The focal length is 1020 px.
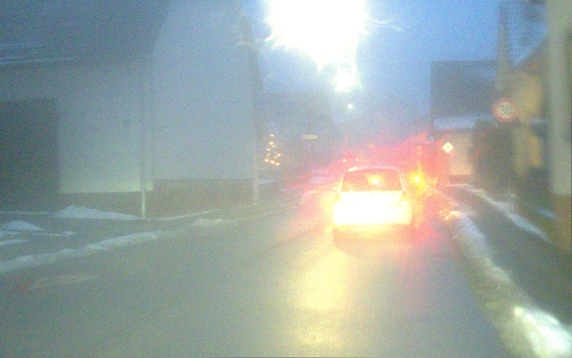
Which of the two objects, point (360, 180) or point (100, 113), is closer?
point (360, 180)

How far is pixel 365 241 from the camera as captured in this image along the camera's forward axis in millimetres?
19143

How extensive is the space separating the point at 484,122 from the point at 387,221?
23.8 ft

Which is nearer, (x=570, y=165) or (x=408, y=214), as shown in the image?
(x=570, y=165)

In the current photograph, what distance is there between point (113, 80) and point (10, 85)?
3.28 meters

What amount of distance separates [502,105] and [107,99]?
10.7 meters

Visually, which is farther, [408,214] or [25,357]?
[408,214]

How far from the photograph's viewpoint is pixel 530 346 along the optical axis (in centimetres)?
784

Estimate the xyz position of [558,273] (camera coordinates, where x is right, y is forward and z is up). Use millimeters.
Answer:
(3334, 12393, -1180)

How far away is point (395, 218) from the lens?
19141mm

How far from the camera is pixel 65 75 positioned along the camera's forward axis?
28731 mm

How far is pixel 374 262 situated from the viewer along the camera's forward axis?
19.2m

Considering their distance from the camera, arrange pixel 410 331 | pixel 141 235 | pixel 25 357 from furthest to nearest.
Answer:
pixel 141 235 > pixel 410 331 > pixel 25 357

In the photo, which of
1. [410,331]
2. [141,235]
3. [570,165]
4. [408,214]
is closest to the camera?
[410,331]

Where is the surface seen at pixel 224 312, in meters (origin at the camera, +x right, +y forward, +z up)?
(-0.60, 10.31, -1.37)

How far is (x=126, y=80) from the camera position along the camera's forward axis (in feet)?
92.5

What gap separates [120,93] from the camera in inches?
1112

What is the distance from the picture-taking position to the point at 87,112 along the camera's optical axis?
28.5 metres

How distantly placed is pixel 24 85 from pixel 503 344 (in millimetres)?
23074

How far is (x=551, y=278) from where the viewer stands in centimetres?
1188

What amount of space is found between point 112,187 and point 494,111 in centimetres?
1062

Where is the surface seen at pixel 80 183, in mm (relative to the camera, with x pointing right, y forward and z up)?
(-5715, 28614, -237)

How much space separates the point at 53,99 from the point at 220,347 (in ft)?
71.1
